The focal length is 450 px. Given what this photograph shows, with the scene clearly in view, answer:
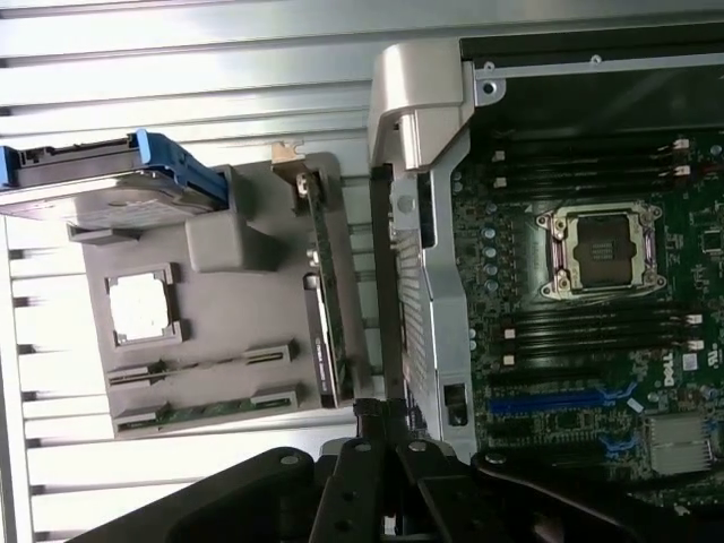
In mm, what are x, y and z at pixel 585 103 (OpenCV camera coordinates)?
(145, -112, 284)

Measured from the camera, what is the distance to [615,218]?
0.355 meters

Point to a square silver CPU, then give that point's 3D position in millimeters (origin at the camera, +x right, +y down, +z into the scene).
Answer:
(141, 309), at (-173, 26, 349)

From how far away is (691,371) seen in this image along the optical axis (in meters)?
0.361

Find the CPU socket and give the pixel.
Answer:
(600, 250)

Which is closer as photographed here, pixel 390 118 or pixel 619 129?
pixel 390 118

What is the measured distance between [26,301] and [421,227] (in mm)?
351

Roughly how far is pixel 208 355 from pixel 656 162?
394 millimetres

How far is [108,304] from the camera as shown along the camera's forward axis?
1.187 feet

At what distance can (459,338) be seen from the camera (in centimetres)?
20.6

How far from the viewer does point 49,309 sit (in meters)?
0.372

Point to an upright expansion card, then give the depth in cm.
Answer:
[329, 307], 29.7 cm

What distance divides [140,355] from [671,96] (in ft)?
1.400

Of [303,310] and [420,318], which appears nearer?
[420,318]

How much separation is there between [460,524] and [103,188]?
0.223 metres

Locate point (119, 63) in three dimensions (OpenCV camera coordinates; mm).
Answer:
(-203, -179, 370)

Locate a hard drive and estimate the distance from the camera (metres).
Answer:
[103,182], 0.219 metres

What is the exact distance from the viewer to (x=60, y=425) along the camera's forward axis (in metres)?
0.374

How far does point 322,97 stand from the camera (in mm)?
374

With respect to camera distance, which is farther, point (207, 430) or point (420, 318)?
point (207, 430)

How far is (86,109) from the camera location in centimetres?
37.0
